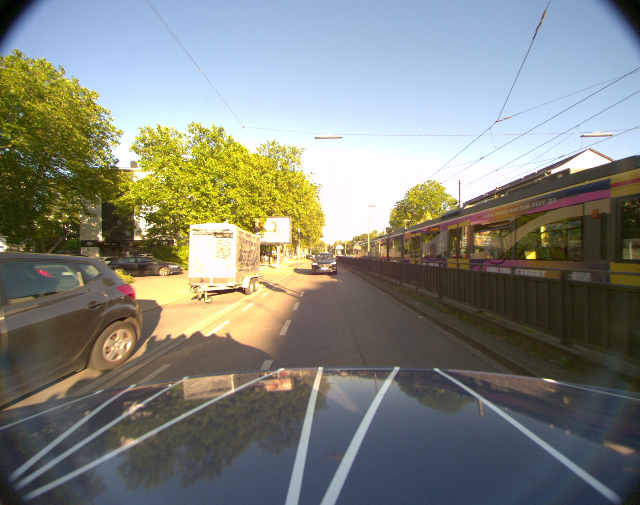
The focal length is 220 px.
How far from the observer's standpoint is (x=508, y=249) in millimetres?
6655

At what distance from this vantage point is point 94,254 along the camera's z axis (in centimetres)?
2779

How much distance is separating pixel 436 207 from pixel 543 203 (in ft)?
136

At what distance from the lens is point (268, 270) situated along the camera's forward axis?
69.8 feet

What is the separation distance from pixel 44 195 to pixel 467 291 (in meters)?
35.8

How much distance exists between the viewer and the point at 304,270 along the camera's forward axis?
2263 cm

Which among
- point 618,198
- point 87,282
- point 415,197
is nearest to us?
point 87,282

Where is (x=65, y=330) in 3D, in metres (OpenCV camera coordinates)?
(-2.86, 0.84, 2.51)

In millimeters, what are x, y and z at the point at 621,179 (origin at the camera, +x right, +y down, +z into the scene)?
(5846, -1466, 4382)

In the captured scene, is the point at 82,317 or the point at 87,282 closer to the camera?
the point at 82,317

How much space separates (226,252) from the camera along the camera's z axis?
7.53 meters

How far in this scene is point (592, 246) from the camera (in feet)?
15.3

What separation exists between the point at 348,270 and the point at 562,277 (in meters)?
15.6

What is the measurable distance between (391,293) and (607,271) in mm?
5035

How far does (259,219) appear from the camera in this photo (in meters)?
21.2

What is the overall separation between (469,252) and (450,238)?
5.40 feet

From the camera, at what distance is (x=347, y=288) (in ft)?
34.5

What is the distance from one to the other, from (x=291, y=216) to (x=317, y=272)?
9694 mm

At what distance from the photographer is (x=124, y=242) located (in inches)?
1097

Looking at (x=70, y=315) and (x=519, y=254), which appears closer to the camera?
(x=70, y=315)

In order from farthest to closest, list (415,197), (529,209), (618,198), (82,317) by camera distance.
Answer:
(415,197), (529,209), (618,198), (82,317)

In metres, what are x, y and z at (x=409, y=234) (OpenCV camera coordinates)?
(5.64, -1.34, 14.33)
